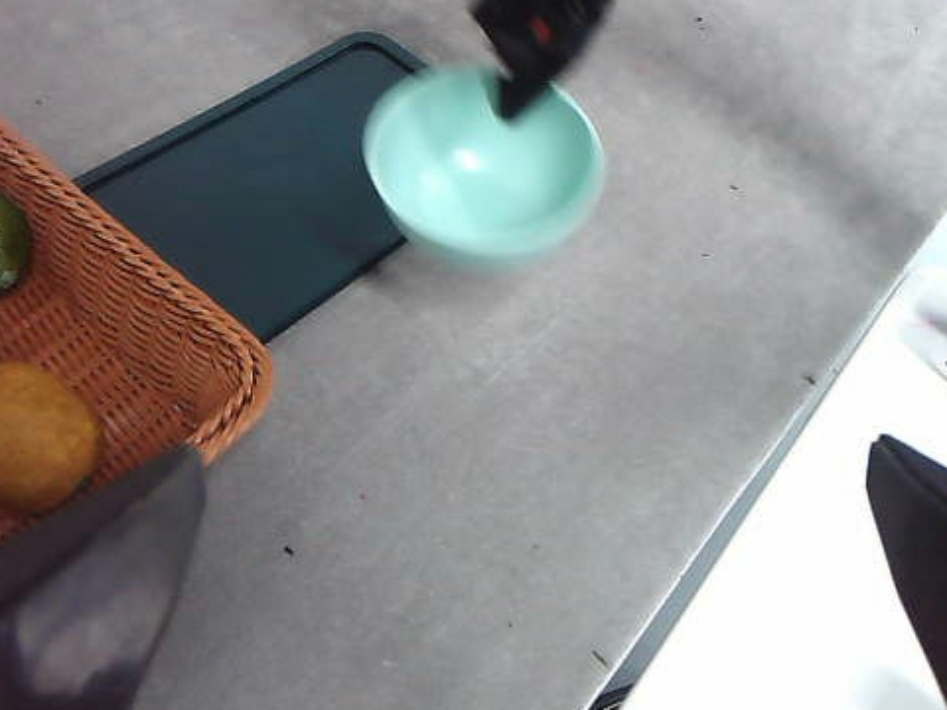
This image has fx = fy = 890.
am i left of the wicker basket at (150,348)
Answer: No.
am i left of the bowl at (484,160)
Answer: No.
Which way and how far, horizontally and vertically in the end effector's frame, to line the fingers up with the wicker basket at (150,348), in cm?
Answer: 20 centimeters to the left, 14 centimeters down.
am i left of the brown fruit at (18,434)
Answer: No.
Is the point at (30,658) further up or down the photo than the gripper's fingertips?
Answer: Down.
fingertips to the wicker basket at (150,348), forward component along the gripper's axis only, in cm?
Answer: Around 31 centimeters.
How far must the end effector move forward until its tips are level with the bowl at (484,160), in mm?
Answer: Around 418 millimeters.
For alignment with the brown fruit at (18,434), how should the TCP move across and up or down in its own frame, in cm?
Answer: 23 centimeters to the left, 14 centimeters down.
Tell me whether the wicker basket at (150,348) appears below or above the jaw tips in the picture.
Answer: Above.
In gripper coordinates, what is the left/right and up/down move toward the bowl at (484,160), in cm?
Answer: 3 centimeters to the left, 7 centimeters down.
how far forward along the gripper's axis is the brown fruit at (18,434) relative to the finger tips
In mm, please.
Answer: Around 236 millimeters.
